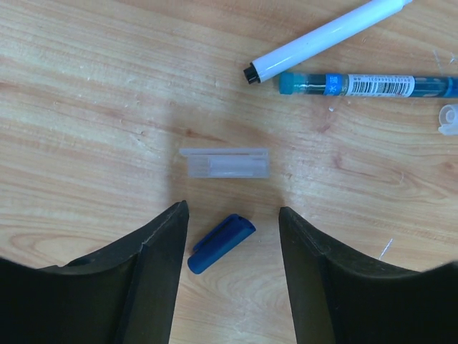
Can you estimate how wide the small blue pen cap actually is (centimeters)? Digits only.
1.5

Okay, the small blue pen cap versus the white pen at [325, 35]: which one's closer to the camera?
white pen

Measure how far the teal pen at [366, 84] and the white pen at [325, 35] are from each other. Report lengths in centimeters. Digits only.
2.8

How long is the small blue pen cap at its longest point (centimeters)? Digits only.
4.1

